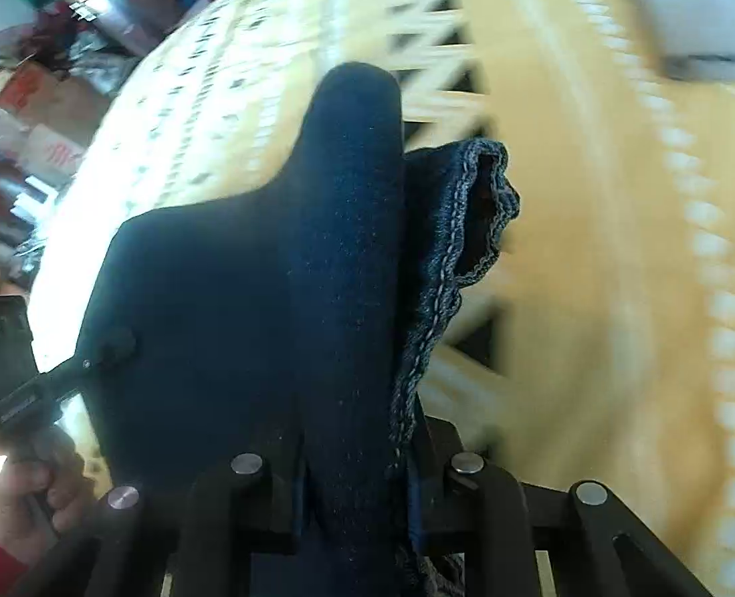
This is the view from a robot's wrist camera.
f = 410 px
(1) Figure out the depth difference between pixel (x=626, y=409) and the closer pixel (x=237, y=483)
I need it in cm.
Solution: about 8.6 cm
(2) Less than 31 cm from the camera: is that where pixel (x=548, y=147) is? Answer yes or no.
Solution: yes
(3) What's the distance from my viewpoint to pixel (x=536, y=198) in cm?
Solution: about 22.8 cm
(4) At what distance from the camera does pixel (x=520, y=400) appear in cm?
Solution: about 19.1 cm
